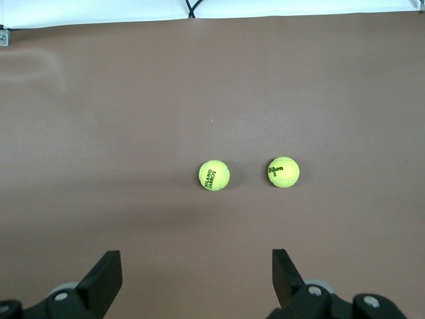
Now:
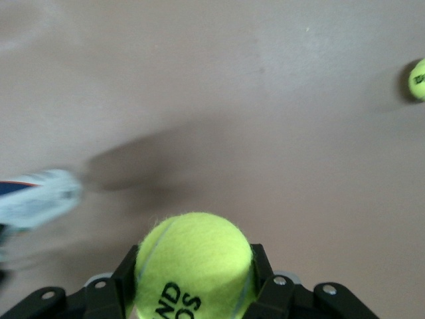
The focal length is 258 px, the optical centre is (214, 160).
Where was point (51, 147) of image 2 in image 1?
[16, 151]
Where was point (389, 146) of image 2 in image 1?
[254, 212]
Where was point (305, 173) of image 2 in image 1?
[193, 217]
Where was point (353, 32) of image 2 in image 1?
[240, 129]
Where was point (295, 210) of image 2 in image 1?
[181, 244]
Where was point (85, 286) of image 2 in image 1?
on the gripper
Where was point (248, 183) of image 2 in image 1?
[151, 214]
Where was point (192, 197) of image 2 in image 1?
[108, 215]
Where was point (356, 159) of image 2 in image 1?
[231, 216]
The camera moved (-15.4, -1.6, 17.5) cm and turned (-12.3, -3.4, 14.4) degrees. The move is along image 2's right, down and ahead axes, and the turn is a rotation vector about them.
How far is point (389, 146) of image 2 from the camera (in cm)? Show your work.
Same point in image 1: (254, 212)
Lens distortion: small
With the camera's turn undone = (254, 212) rotated by (12.3, 3.4, -14.4) degrees = (274, 143)
Shift in x = 274 − 389 = -115 px
Pixels from centre = 274 − 214 = 60 px
Depth = (focal length × move right − pixels from centre × move ahead) / shift = (258 × (-15.4) − 60 × 17.5) / (-115) = (-3973.2 − 1050) / (-115) = -5023.2 / (-115) = 43.7 cm
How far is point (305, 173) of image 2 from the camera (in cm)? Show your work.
Same point in image 1: (193, 217)
Lens distortion: small
With the camera's turn undone = (193, 217) rotated by (12.3, 3.4, -14.4) degrees = (216, 163)
Shift in x = 216 − 305 = -89 px
Pixels from centre = 216 − 214 = 2 px
Depth = (focal length × move right − pixels from centre × move ahead) / shift = (258 × (-15.4) − 2 × 17.5) / (-89) = (-3973.2 − 35) / (-89) = -4008.2 / (-89) = 45.0 cm
